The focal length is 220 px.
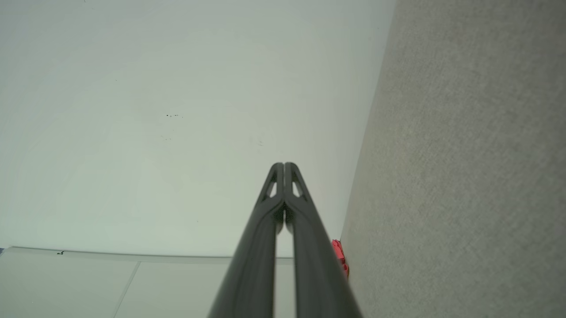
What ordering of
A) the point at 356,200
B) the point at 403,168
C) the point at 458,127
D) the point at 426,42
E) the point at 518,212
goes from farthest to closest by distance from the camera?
the point at 356,200 → the point at 403,168 → the point at 426,42 → the point at 458,127 → the point at 518,212

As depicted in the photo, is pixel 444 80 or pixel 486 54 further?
pixel 444 80

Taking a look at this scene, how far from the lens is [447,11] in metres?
0.173

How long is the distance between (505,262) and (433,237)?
65mm

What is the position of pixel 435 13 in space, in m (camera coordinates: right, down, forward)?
(0.136, -0.128, 0.187)

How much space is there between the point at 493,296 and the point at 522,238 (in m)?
0.048

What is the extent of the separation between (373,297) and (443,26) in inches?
14.32

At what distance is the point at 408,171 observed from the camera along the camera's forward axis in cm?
23.3

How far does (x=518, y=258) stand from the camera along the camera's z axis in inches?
4.76

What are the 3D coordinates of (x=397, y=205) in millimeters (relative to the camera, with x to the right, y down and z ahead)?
(137, 57, 257)

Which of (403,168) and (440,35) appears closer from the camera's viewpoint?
(440,35)

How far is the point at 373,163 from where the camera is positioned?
0.327 m

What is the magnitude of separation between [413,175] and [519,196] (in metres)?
0.102

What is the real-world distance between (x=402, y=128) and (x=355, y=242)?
0.896 ft

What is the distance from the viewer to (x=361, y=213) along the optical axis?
0.391m

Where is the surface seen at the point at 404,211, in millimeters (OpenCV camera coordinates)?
(137, 61, 242)

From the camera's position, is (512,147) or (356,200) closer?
(512,147)

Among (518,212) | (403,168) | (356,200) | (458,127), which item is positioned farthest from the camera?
(356,200)

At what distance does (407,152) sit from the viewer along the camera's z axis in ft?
0.766

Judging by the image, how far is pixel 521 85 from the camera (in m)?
0.119

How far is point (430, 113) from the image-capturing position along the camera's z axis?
0.646ft

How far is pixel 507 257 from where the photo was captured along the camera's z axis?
127 mm

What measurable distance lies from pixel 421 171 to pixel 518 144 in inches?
3.64
